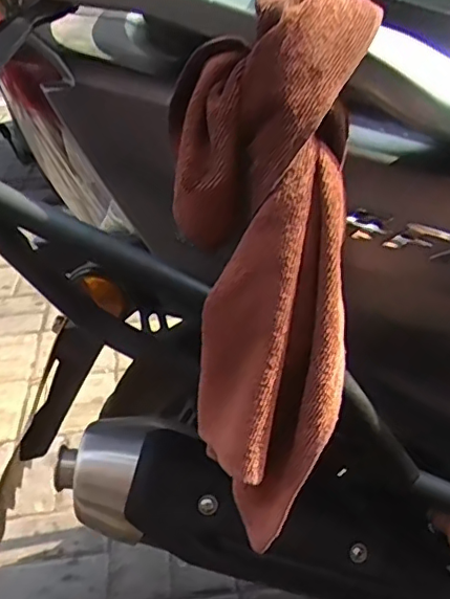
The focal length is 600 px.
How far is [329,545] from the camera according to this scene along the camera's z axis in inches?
22.54

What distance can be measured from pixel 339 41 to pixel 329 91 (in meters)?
0.028

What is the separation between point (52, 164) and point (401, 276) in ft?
0.975

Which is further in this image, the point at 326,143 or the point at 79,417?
the point at 79,417

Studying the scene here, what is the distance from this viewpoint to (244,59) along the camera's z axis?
1.153 feet

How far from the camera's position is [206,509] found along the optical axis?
54.5 cm

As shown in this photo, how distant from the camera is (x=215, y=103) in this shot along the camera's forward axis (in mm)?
359

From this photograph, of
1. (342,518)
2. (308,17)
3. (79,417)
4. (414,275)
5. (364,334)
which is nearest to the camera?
(308,17)

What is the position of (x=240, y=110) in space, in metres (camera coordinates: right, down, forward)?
(0.009, -0.111, 0.356)

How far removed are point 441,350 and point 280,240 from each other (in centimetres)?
17.7

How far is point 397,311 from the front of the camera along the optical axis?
1.432ft

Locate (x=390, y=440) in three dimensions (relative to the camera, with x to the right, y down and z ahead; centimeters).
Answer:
(11.8, 10.0, 42.2)

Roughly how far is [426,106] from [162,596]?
832 mm

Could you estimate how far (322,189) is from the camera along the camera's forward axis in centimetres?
35.2

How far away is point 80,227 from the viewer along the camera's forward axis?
1.285 feet

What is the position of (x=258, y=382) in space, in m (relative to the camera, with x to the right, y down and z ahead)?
(0.020, 0.050, 0.354)

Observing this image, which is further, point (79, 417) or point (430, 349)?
point (79, 417)

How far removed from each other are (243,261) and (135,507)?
0.293 m

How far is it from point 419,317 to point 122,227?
0.778 ft

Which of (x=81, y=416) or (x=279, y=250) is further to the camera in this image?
(x=81, y=416)

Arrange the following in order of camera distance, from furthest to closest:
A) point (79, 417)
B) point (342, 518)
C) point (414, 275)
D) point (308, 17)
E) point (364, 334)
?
1. point (79, 417)
2. point (342, 518)
3. point (364, 334)
4. point (414, 275)
5. point (308, 17)

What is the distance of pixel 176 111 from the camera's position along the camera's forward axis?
15.75 inches

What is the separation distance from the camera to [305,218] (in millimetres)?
350
